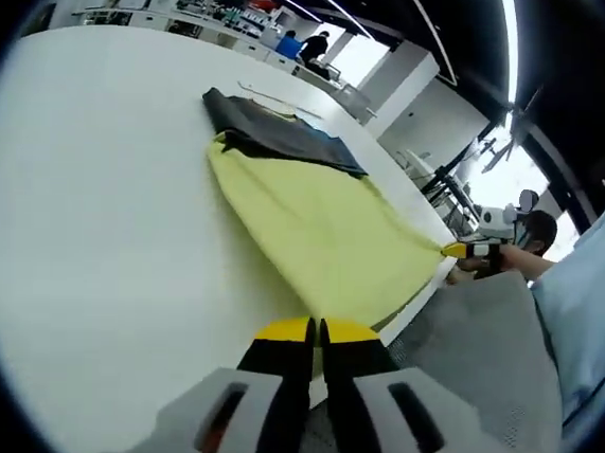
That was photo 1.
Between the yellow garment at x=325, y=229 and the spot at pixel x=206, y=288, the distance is 134 mm.
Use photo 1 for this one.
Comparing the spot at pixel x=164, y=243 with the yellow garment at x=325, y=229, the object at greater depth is the yellow garment at x=325, y=229.
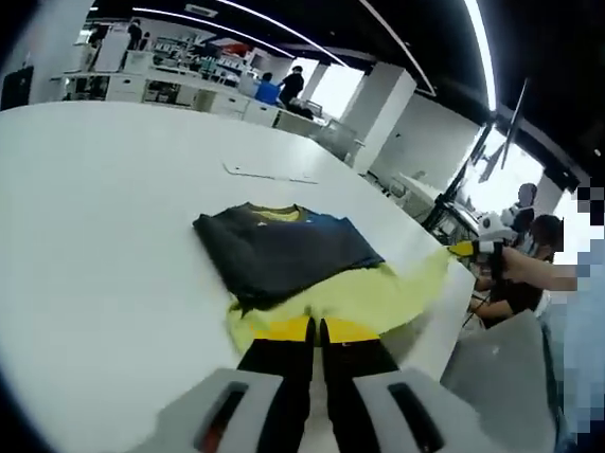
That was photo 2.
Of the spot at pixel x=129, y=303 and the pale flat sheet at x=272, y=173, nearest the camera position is the spot at pixel x=129, y=303.
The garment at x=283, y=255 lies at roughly 314 mm from the camera.
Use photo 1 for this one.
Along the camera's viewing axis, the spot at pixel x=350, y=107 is 2688 mm out.
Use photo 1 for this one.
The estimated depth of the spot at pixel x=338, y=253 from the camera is 215 mm.
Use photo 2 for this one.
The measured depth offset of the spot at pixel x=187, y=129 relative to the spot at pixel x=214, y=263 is 341 mm.
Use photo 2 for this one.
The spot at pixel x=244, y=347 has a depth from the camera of 201 mm.
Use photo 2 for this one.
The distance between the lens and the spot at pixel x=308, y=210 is 489 mm.
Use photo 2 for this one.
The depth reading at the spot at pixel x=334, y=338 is 93 mm.
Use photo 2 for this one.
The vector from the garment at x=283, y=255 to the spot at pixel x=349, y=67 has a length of 6298 mm.
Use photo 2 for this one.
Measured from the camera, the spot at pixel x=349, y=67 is 4753 mm away.
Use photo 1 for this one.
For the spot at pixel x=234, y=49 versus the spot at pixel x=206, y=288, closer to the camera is the spot at pixel x=206, y=288.
